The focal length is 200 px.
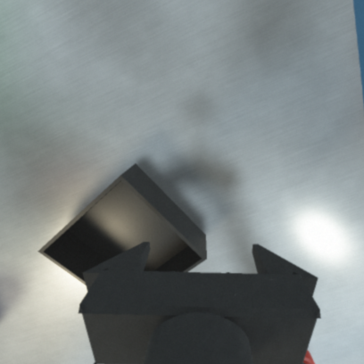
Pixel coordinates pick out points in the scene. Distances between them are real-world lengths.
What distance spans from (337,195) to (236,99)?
0.555 feet

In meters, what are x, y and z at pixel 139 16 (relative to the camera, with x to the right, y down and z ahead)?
(-0.035, -0.148, 0.194)

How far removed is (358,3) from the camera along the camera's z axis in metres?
0.813

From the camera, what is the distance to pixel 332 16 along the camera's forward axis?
17.6 cm

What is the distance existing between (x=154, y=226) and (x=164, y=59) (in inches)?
7.22

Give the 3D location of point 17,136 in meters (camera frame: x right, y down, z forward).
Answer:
(-0.173, -0.049, 0.242)

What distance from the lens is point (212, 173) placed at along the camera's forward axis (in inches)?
9.22

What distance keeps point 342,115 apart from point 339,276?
0.225m

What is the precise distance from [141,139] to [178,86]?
0.068m

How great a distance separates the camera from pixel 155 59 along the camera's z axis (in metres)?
0.204

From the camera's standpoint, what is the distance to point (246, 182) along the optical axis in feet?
0.766

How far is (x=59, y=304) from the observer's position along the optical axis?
0.323 metres

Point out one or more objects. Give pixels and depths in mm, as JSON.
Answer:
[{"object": "tray", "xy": [128, 229], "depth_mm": 265}]

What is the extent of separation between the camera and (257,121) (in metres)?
0.211

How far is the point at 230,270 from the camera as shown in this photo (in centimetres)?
27.7
